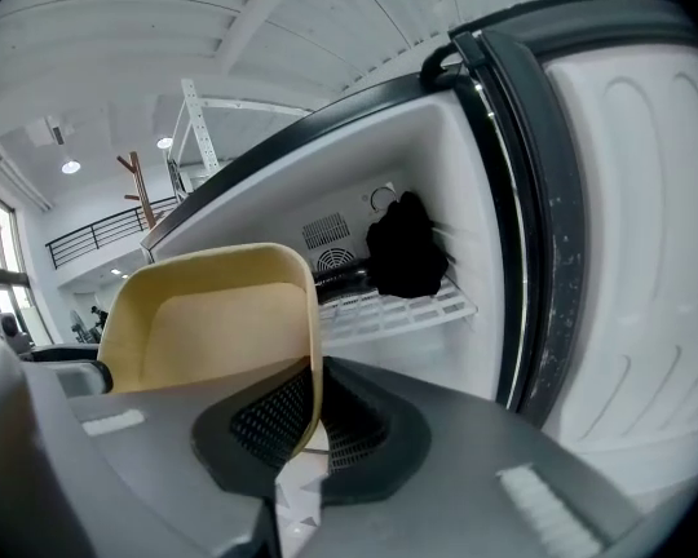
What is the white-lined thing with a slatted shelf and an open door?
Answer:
It looks like an open fridge or freezer.
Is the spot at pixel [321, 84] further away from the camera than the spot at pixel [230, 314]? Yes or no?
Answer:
yes
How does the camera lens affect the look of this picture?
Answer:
It is a wide fisheye view that bends straight lines and darkens the corners.
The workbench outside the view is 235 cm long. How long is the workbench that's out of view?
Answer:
235 cm
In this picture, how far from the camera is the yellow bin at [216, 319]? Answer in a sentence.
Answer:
By my estimate, the yellow bin at [216, 319] is 129 mm from the camera.
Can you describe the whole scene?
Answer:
A gripper holds a yellow, open-topped bin in front of an open fridge-like appliance with a white interior. A black object sits inside on a white slatted shelf. Behind it is a bright room with a white ceiling, lights and a black railing.
